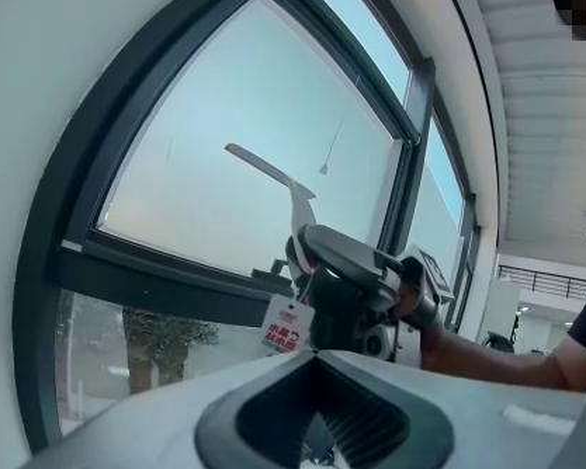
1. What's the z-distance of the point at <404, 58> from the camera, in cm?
It's about 95.7 centimeters away.
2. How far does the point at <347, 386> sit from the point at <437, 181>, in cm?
That's roughly 164.8 centimeters.
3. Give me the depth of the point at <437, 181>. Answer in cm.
It's roughly 129.8 centimeters from the lens.
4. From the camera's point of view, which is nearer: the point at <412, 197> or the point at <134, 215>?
That's the point at <134, 215>.
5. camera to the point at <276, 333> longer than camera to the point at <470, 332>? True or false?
false
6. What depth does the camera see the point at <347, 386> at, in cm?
Roughly 7.5 centimeters.
